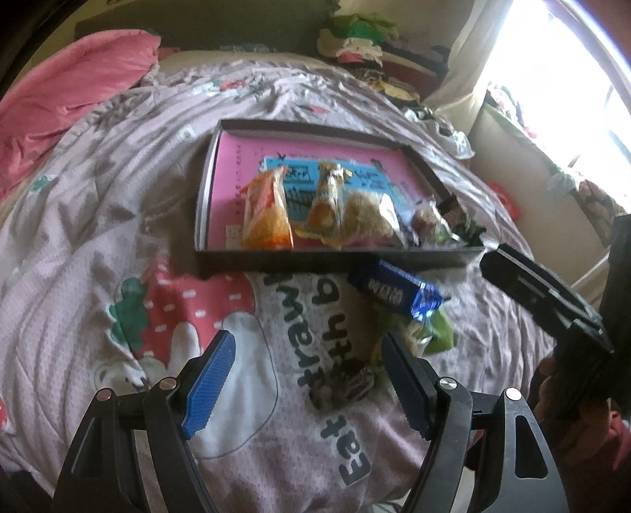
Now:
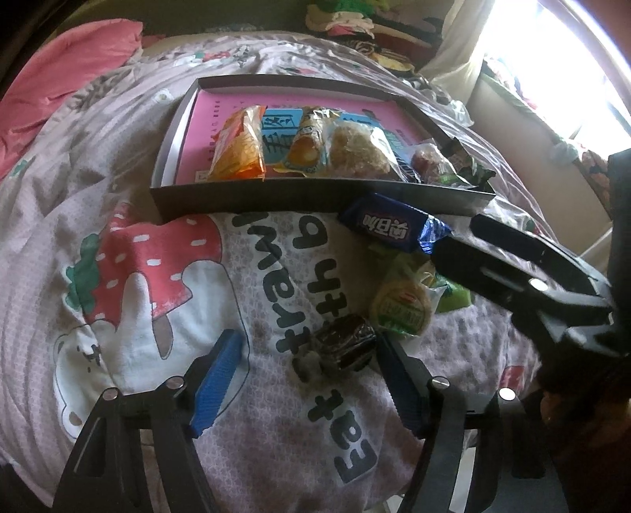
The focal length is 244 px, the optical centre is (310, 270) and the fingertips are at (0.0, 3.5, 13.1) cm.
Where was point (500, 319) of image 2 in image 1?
[477, 360]
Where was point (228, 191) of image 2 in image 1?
[260, 255]
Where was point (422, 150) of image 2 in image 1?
[421, 211]
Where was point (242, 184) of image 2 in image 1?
[273, 253]
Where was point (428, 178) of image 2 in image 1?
[425, 238]
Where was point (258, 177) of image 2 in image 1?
[288, 249]
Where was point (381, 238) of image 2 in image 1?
[382, 300]
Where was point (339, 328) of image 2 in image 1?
[347, 371]
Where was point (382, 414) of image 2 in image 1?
[376, 434]
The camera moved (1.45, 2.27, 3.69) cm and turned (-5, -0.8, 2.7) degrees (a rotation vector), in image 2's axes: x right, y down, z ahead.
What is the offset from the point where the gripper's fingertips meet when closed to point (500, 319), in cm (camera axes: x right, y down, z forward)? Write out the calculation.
Match in image 1: (477, 360)
Lens distortion: significant, but it mostly cancels in the depth
Corrected for the turn = (477, 360) rotated by (5, 0.8, -2.7) degrees = (481, 329)
Parallax in x = 481 − 500 = -19 px
Pixels from centre = 481 − 310 = 171 px
Depth = (focal length × move right − pixels from centre × move ahead) / parallax = (244 × 1.45 − 171 × 3.69) / (-19) = (353.8 − 630.99) / (-19) = -277.19 / (-19) = 14.6 cm
Right of the camera ≈ 15.0 cm
Down from the camera ≈ 3.9 cm
Offset = (right, down, depth) − fingertips = (15.0, 3.9, 14.6) − (0.0, 3.5, 13.1) = (15.0, 0.4, 1.5) cm
Between the fingers? no
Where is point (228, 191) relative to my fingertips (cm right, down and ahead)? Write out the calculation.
Match in image 1: (260, 255)
Lens distortion: too large to triangulate
Depth by eye ≈ 12.7 cm
Right of the camera ≈ -4.6 cm
Down from the camera ≈ -4.4 cm
Offset = (right, down, depth) − fingertips = (-4.6, -4.4, 12.7) − (0.0, 3.5, 13.1) = (-4.6, -7.9, -0.4) cm
Between the fingers? no
